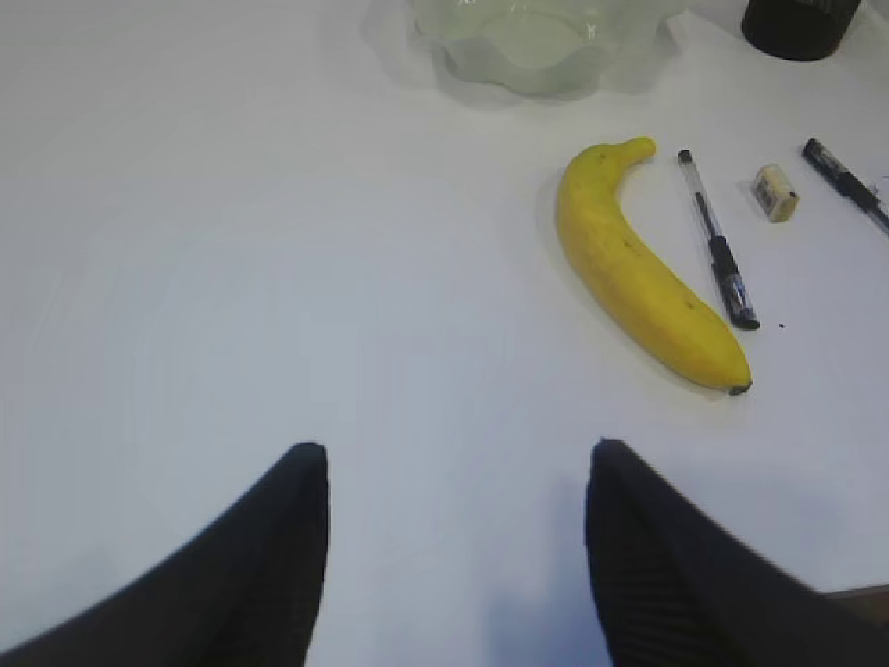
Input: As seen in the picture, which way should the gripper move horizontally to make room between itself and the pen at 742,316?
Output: left
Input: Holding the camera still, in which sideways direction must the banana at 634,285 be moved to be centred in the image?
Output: left
